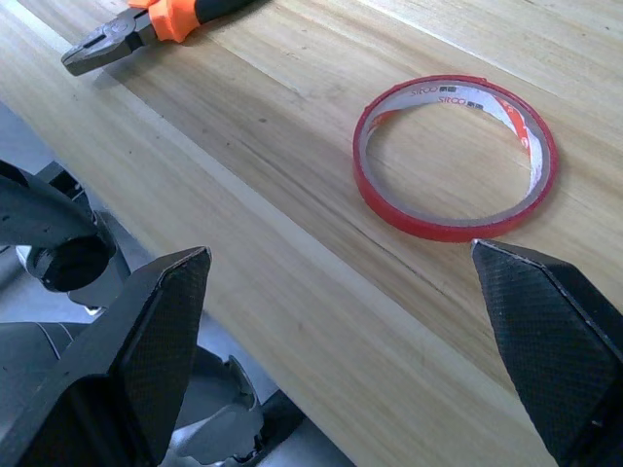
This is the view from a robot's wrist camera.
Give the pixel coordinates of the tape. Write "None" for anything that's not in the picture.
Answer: (455, 156)
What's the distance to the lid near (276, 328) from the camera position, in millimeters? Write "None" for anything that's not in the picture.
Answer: None
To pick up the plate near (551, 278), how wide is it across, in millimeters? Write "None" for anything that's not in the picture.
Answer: None
